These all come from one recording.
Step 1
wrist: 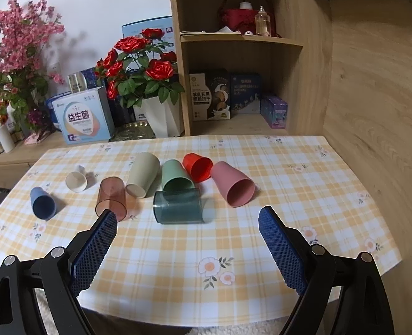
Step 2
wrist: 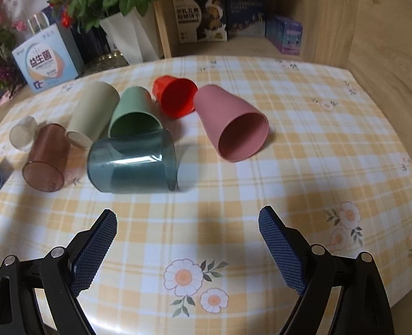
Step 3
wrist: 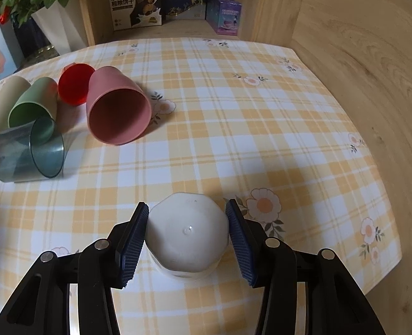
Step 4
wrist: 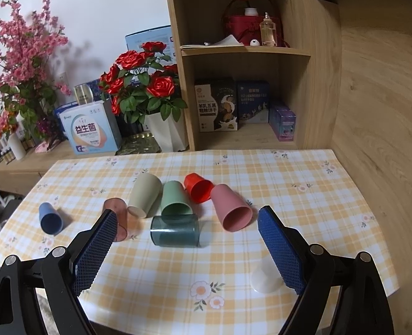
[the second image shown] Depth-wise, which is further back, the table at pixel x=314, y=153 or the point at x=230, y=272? the table at pixel x=314, y=153
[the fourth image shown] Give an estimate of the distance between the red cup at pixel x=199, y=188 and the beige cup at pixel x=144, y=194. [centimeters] approximately 13.9 cm
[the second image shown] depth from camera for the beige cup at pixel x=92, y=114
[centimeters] approximately 25.2 cm
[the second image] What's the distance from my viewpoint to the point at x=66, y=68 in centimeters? approximately 48.6 cm
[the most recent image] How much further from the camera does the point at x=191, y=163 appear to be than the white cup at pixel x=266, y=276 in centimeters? approximately 32.3 cm
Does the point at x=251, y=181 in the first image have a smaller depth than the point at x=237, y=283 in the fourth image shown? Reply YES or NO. NO
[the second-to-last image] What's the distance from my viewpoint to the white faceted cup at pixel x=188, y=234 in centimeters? approximately 9.4 cm
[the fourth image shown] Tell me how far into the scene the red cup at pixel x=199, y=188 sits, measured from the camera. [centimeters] approximately 49.1 cm
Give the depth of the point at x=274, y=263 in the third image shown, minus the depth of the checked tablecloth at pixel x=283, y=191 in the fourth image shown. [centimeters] -43.7 cm
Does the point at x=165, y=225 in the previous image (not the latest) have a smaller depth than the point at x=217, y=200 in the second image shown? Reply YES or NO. YES
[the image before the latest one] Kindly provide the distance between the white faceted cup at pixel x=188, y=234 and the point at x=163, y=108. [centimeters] approximately 19.9 cm
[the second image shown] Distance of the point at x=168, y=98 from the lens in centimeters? approximately 27.9 cm
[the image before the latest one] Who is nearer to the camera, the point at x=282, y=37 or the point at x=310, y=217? the point at x=310, y=217
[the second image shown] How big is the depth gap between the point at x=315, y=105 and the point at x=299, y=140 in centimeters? approximately 5.3 cm
